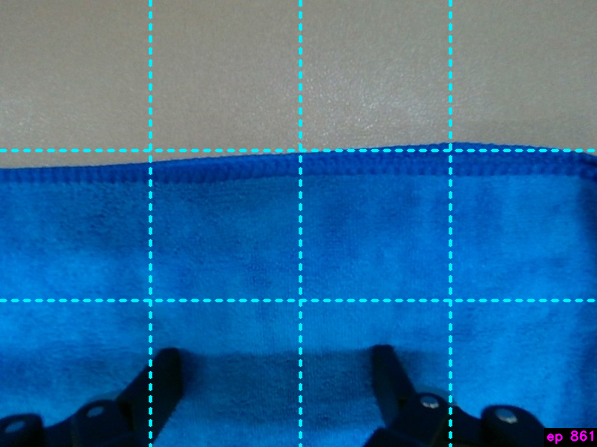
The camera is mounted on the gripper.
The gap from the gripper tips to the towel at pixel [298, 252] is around 5.8 cm.
